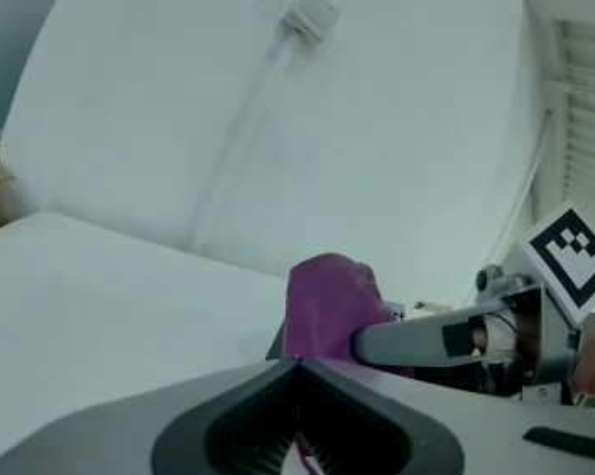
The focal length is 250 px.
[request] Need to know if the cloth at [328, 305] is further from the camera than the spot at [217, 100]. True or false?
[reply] False.
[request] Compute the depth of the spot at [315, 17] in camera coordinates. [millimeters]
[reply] ~393 millimeters.
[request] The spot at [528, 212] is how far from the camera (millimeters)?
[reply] ~2797 millimeters.
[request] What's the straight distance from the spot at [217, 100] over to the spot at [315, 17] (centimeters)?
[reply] ~24.7 centimeters.
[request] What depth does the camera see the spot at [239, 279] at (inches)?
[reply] ~17.6 inches.
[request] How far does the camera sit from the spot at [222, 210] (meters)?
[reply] ~0.478 meters.
